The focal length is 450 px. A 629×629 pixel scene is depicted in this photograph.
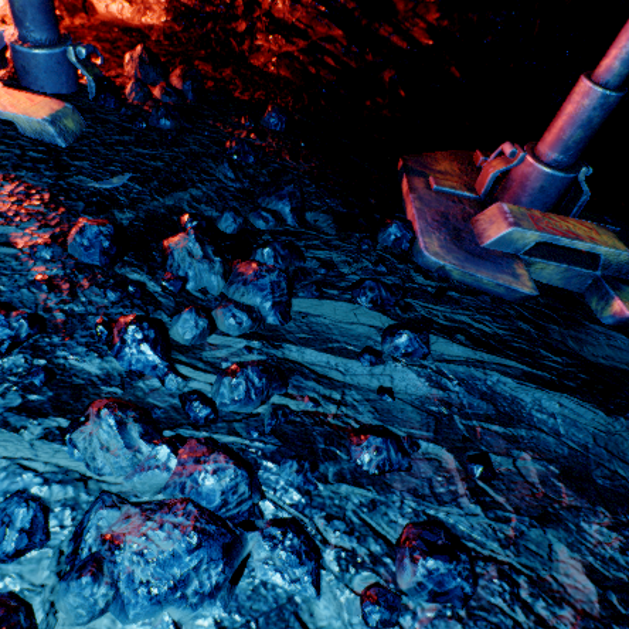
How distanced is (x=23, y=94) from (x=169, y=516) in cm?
269

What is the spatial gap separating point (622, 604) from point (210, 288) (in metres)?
1.91

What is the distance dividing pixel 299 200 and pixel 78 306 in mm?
1492

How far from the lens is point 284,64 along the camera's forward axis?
454 cm

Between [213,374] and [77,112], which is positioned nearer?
[213,374]

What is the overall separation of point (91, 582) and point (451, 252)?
2305mm

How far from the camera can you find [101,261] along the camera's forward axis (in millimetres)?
1953

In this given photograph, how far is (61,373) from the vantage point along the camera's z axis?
152 cm

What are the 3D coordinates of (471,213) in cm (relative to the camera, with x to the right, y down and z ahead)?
(101, -64, 316)

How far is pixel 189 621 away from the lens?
1.08 m

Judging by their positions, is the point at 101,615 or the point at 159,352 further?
the point at 159,352

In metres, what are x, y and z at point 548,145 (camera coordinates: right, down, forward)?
(1.45, -1.03, 3.10)

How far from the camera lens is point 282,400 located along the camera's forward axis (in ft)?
5.64

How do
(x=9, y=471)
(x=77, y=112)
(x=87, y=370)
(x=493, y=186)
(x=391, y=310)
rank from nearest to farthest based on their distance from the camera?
(x=9, y=471) < (x=87, y=370) < (x=391, y=310) < (x=77, y=112) < (x=493, y=186)

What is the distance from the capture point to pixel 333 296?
2.27 metres

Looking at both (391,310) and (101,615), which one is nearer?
(101,615)

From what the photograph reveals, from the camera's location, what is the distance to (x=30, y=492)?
120 cm

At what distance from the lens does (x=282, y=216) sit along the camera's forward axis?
2758 millimetres

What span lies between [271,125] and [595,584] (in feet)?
10.7

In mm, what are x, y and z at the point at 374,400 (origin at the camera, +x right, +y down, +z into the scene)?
(242, 359, 1861)

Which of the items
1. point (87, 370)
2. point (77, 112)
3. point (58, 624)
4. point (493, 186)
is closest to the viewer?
point (58, 624)

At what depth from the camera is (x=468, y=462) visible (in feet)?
5.40

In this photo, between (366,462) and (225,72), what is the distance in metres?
3.91
